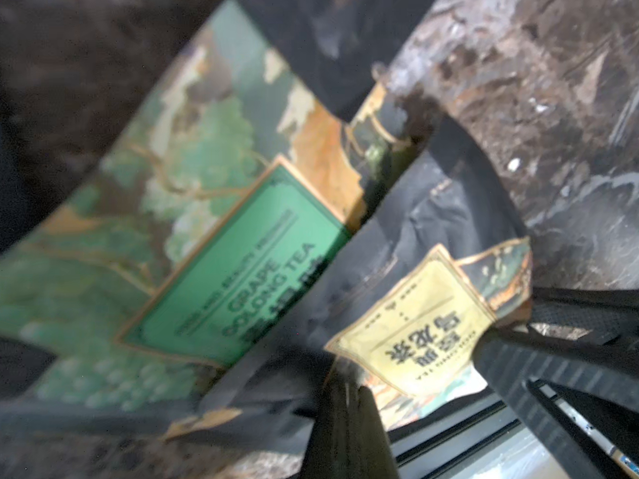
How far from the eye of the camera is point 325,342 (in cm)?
7.4

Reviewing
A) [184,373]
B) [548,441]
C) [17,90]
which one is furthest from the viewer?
[548,441]

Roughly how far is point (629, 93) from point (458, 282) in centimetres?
10.1

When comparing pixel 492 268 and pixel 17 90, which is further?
pixel 492 268

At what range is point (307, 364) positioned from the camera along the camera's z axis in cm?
7.6

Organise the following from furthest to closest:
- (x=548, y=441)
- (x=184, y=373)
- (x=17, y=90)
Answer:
(x=548, y=441), (x=184, y=373), (x=17, y=90)

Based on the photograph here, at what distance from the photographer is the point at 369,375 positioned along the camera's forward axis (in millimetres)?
87

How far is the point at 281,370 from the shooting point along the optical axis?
0.075m

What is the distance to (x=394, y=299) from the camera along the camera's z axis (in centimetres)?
7.5

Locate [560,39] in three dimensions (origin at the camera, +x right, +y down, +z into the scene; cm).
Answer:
(6.4, -4.9, 7.7)

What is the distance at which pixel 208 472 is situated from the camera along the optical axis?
9.0 cm

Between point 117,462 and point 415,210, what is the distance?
0.078 m

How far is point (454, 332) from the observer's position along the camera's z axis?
89 millimetres

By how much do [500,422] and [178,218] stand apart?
0.216 m

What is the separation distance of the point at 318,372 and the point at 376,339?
1.5 centimetres

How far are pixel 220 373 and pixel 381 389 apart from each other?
4.5 centimetres

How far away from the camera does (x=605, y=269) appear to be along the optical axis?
17.0 centimetres

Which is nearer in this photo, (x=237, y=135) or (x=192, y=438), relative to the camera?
(x=237, y=135)

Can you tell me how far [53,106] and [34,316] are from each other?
0.027 m

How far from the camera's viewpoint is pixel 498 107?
78mm

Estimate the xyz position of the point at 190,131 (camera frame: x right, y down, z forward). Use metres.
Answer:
(-0.018, -0.014, 0.047)

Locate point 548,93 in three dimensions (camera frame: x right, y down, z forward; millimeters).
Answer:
(65, -39, 84)

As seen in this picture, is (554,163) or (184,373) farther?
(554,163)
